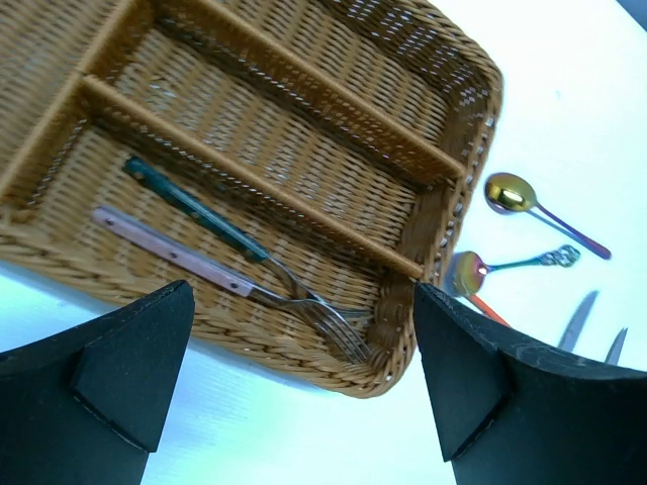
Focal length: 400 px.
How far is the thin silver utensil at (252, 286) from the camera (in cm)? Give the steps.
True size ≈ 21.9 cm
Edge pixels: (105, 206), (369, 349)
Size in the image = sqrt((369 - 105)^2 + (349 - 206)^2) = 300 px
Distance from the camera = focal length * true size / size in the image = 400 * 21.9 / 300 = 29.2 cm
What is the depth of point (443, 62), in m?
0.338
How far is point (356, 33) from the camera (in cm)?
34.2
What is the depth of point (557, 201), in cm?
44.1
